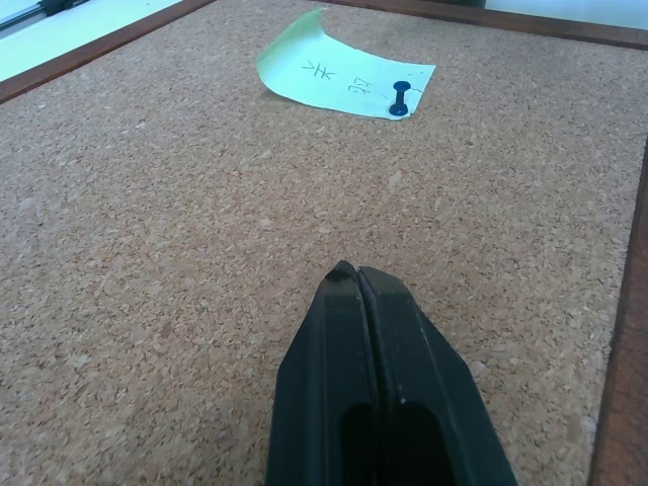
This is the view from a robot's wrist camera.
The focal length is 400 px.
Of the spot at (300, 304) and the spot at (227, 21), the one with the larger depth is the spot at (227, 21).
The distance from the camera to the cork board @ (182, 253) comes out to 11.8 centimetres.
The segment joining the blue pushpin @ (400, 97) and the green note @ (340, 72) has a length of 4.3 centimetres.
